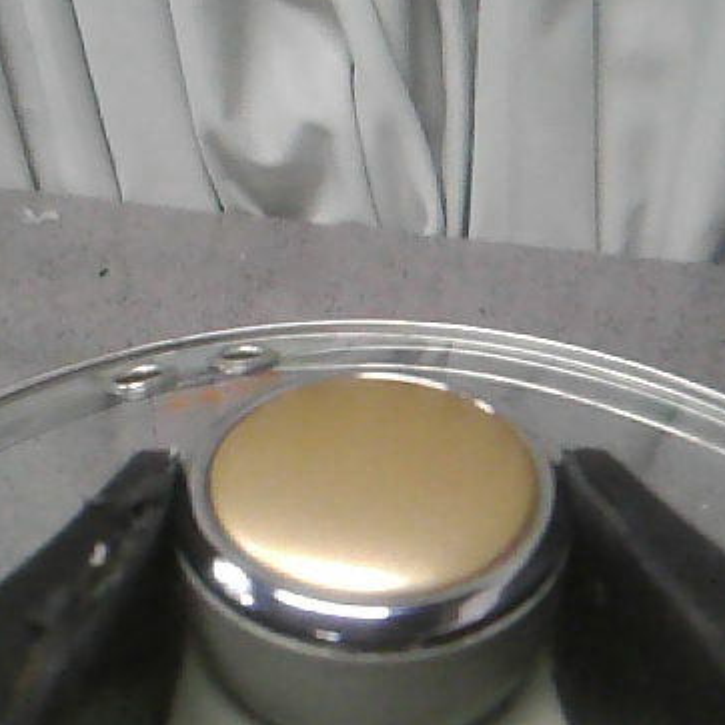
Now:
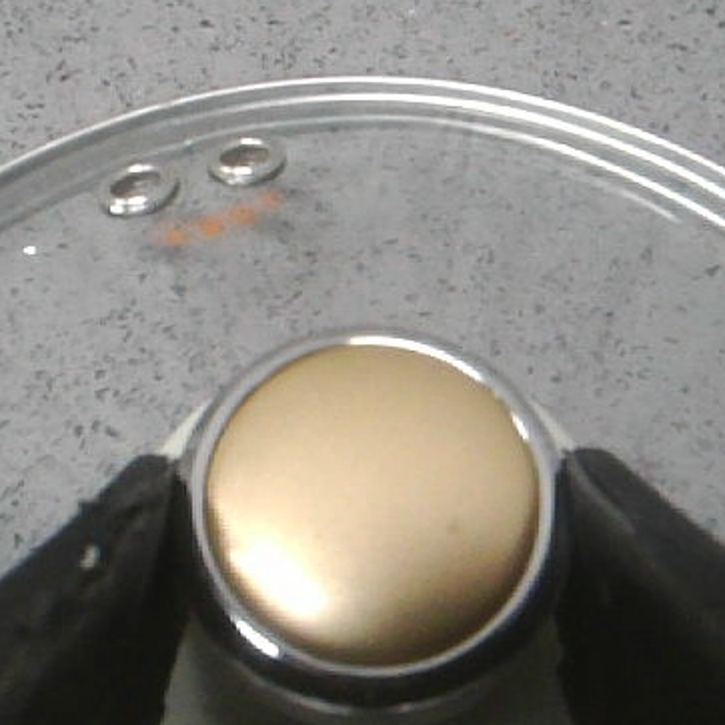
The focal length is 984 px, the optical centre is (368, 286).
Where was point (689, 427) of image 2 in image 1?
out of view
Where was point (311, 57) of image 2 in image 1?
hidden
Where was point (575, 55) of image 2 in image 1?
hidden
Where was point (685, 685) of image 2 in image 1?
on the gripper
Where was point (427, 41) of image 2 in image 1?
hidden
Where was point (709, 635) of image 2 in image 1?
on the gripper
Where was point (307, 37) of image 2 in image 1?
hidden
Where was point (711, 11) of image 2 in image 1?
hidden
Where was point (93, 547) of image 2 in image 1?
on the gripper
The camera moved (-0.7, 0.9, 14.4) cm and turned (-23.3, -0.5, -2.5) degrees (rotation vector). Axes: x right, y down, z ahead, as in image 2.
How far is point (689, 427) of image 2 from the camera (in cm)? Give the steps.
Same point in image 1: out of view, so can't triangulate
Depth by eye: about 19.1 cm
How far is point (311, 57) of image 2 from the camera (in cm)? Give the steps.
Same point in image 1: hidden, so can't triangulate
Depth by eye: about 24.9 cm
